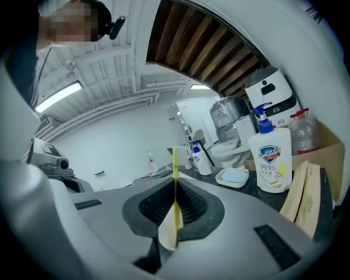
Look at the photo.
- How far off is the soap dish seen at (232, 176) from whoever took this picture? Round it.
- 0.2 m
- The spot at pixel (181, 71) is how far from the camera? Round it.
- 1.5 m
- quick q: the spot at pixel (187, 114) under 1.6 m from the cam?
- nope
